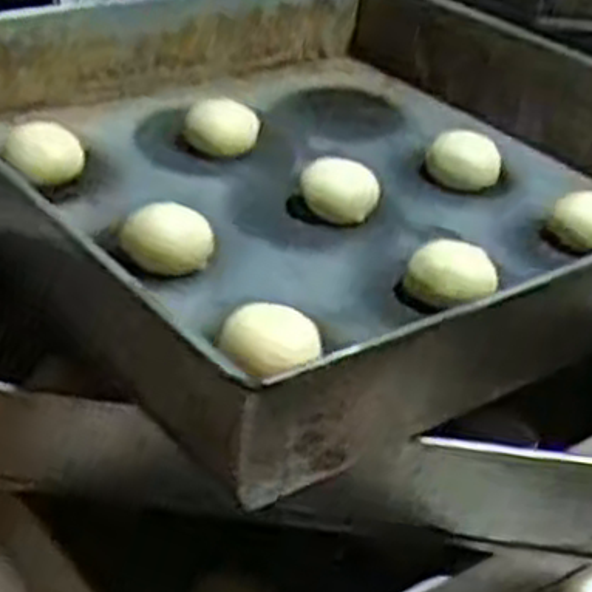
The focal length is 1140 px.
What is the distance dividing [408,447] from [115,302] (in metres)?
0.15

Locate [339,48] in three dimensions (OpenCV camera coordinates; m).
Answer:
(0.035, -0.201, 0.926)

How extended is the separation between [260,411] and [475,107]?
48.4 cm

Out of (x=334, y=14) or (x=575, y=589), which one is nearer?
(x=575, y=589)

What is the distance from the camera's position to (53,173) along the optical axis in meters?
0.71

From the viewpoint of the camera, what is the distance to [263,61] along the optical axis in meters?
0.90

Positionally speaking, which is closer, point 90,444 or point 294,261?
point 90,444

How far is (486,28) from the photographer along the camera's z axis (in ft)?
2.75

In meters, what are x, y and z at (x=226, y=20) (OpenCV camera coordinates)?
(-0.053, -0.211, 0.873)

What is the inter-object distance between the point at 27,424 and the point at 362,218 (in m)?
0.26

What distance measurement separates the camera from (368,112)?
87.2 cm

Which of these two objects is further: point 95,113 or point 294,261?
point 95,113

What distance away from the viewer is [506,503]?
55.2 centimetres

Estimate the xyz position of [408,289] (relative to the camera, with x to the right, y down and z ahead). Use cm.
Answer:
(6.2, -0.3, 62.4)

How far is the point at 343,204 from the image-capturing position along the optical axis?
2.298ft

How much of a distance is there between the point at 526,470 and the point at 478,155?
11.77 inches

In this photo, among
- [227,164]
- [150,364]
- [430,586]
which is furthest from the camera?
[227,164]

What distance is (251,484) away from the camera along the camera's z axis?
46.3cm

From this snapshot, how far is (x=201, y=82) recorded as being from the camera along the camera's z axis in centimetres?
87.2

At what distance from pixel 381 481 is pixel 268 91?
0.41m

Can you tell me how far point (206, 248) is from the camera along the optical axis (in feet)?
2.07

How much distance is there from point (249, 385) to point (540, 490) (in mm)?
189

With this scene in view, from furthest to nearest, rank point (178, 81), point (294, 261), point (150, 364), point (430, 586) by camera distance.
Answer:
point (178, 81)
point (294, 261)
point (430, 586)
point (150, 364)
